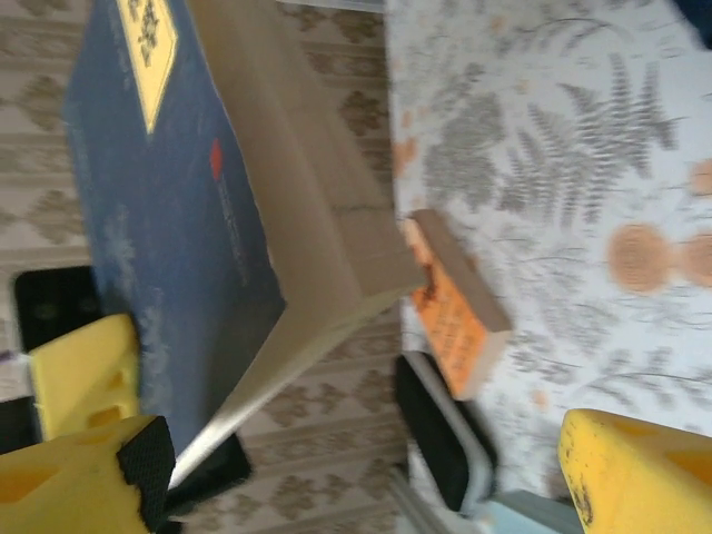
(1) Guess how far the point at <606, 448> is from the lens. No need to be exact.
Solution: Around 8 cm.
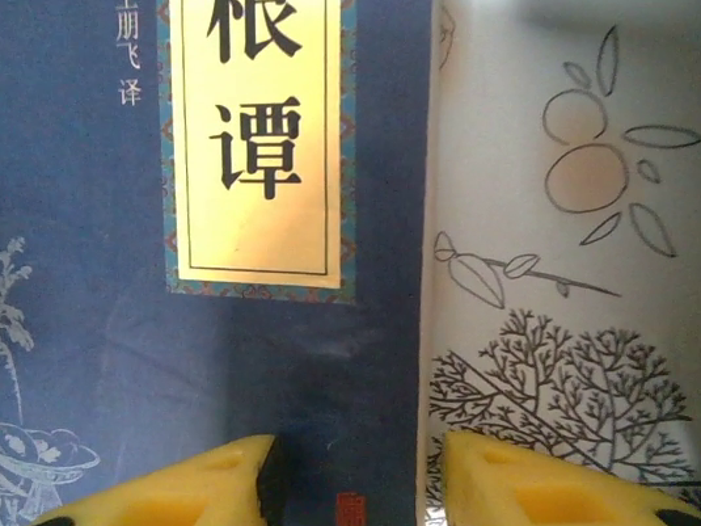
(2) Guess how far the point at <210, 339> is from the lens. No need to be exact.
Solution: Around 9 cm.
